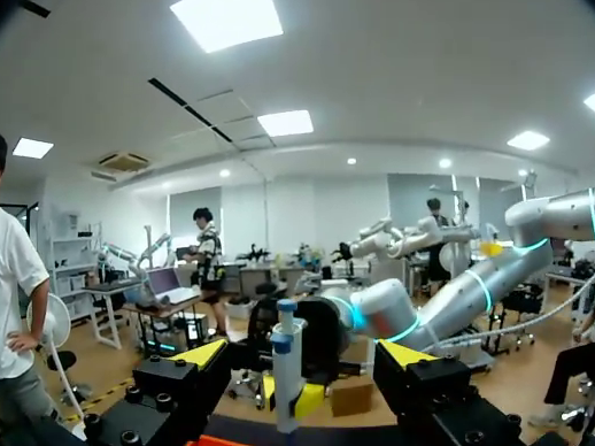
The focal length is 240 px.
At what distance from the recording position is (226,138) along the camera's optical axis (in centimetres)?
318.4

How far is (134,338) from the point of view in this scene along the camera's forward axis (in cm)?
240.9

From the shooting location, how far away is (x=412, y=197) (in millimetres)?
4828

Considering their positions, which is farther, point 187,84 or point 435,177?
point 435,177

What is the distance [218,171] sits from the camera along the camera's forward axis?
4.310m

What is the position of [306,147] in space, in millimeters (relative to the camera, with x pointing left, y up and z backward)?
(-127, 1141, -3570)

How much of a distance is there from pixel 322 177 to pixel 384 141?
6.033 feet

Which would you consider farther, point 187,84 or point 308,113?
point 308,113

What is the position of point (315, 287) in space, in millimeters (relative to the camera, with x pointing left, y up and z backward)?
(-152, -549, -2016)

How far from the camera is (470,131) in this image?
2688 mm

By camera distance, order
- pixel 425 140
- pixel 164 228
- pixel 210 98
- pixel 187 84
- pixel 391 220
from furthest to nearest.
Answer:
pixel 164 228
pixel 425 140
pixel 391 220
pixel 210 98
pixel 187 84

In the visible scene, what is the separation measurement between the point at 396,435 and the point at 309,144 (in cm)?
362.1

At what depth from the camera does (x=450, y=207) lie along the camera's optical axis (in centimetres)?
454.9

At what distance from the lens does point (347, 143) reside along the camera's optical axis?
11.406ft

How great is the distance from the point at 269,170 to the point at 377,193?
2.225 metres

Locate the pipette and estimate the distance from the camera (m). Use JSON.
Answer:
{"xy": [285, 368], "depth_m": 0.186}

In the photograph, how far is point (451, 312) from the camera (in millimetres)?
369

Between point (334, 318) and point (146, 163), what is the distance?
4162 millimetres
